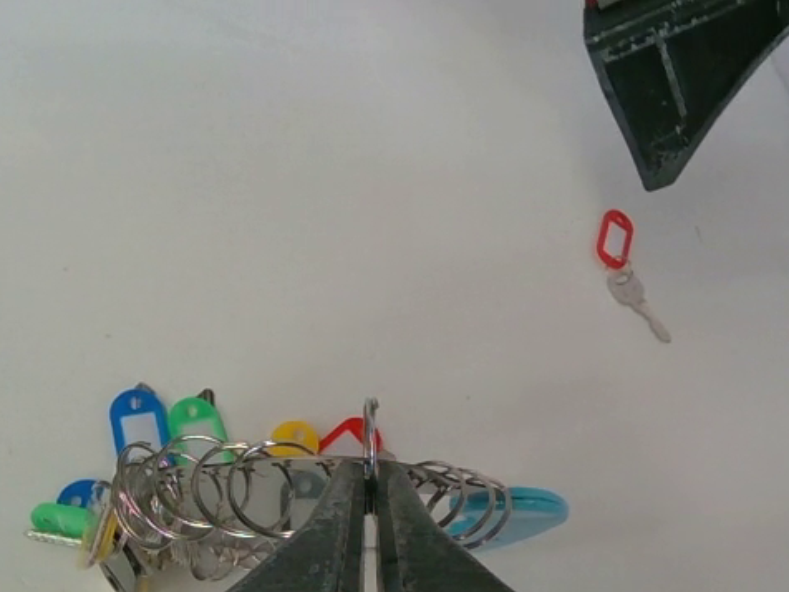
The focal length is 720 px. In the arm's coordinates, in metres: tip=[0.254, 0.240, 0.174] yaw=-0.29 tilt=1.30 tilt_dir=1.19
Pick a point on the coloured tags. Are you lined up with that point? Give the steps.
Coloured tags: pixel (140, 420)
Spot straight below the gripper: (243, 582)
Error right in the picture ≈ -0.050 m
Error up in the picture ≈ 0.065 m
Picture right, in the arm's axes = (cos(yaw), sin(yaw)) = (cos(-0.29), sin(-0.29)) = (0.958, -0.286)
Picture up, in the arm's axes = (-sin(yaw), cos(yaw)) = (0.286, 0.958)
Move = error right × picture right + error up × picture up = -0.050 × (0.958, -0.286) + 0.065 × (0.286, 0.958) = (-0.029, 0.077) m
New position = tip + move = (0.254, 0.240) + (-0.029, 0.077) = (0.225, 0.317) m
Length of the move = √((-0.029)² + 0.077²) = 0.082 m
Lined up (within 0.02 m)? 0.082 ≥ 0.02, so no
